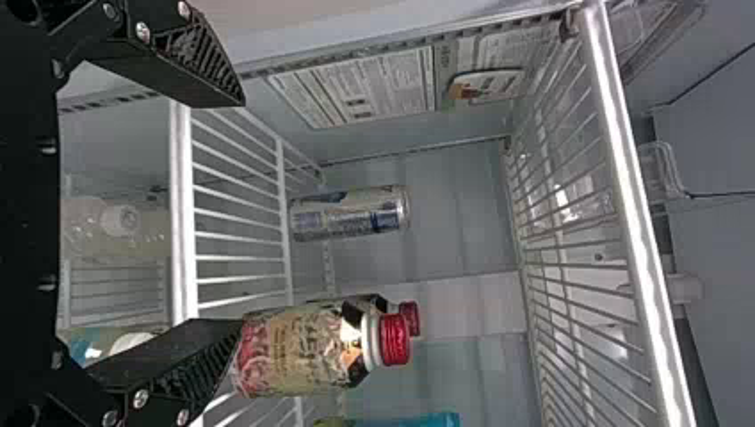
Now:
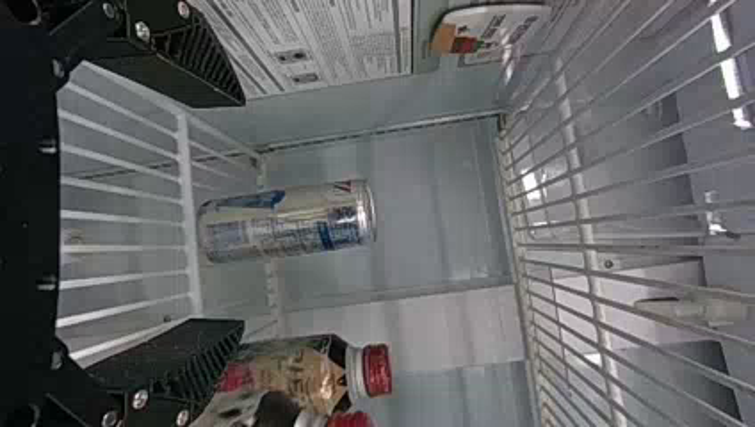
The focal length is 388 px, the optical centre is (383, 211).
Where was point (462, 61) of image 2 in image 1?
[470, 102]
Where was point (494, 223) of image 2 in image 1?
[503, 222]
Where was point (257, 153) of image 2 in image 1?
[319, 167]
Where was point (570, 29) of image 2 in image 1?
[541, 82]
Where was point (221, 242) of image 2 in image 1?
[304, 226]
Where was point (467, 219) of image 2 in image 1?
[482, 219]
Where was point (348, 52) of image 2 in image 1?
[392, 99]
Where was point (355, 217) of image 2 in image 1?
[395, 210]
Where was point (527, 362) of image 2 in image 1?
[529, 332]
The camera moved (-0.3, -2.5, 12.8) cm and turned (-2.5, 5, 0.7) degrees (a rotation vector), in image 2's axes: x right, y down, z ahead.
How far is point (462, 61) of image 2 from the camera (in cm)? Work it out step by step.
Same point in image 1: (470, 102)
Lens distortion: small
Corrected for the turn = (470, 102) rotated by (2.5, -5, -0.7) degrees = (435, 84)
Shift in x = 435 - 462 = -27 px
Pixels from centre = 435 - 383 = 52 px
Depth = (focal length * move right - pixels from centre * move ahead) / shift = (388 * (-0.3) - 52 * 12.8) / (-27) = (-116.4 - 665.6) / (-27) = -782 / (-27) = 29.0 cm
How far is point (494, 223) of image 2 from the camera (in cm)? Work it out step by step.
Same point in image 1: (503, 222)
Lens distortion: small
Corrected for the turn = (503, 222) rotated by (2.5, -5, -0.7) degrees = (467, 204)
Shift in x = 467 - 494 = -27 px
Pixels from centre = 467 - 383 = 84 px
Depth = (focal length * move right - pixels from centre * move ahead) / shift = (388 * (-0.3) - 84 * 12.8) / (-27) = (-116.4 - 1075.2) / (-27) = -1191.6 / (-27) = 44.1 cm
